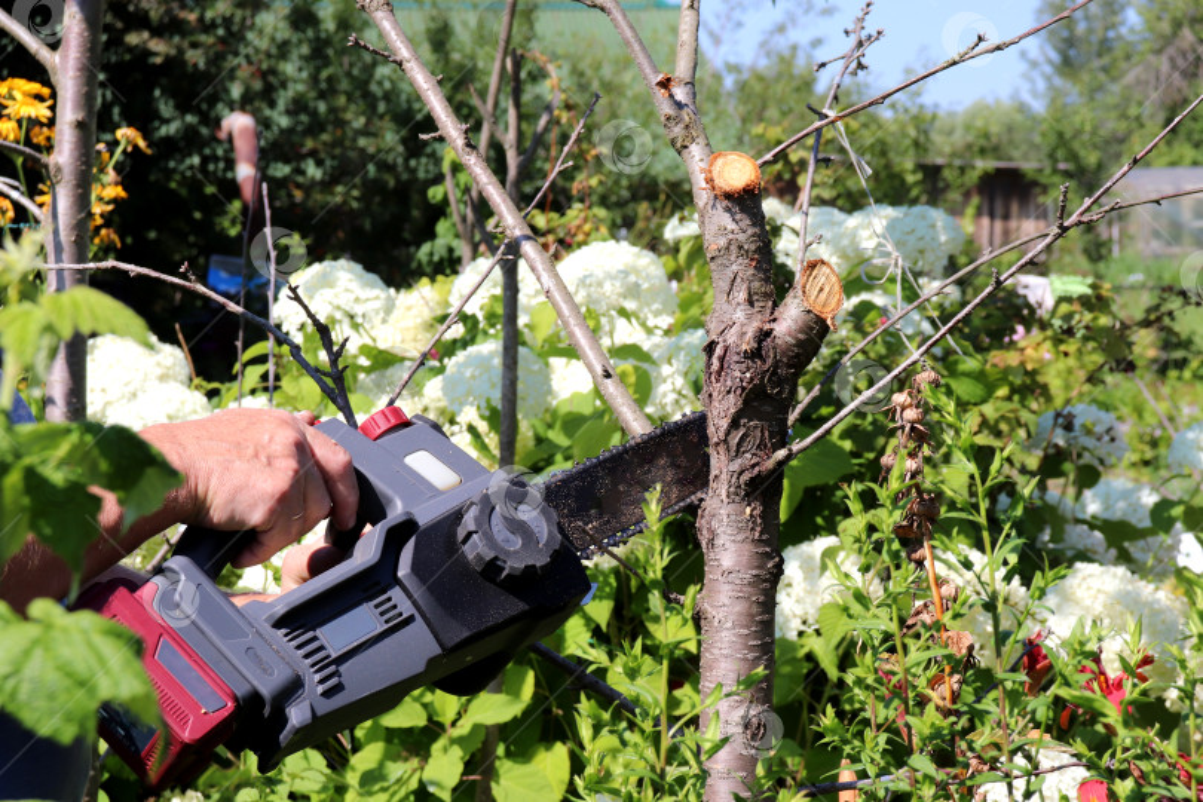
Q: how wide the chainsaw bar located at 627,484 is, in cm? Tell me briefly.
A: I'd put it at 5.5 cm.
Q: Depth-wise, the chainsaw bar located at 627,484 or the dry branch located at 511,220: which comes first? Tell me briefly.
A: The chainsaw bar.
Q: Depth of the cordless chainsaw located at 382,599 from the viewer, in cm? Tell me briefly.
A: Roughly 98.0 cm from the viewpoint.
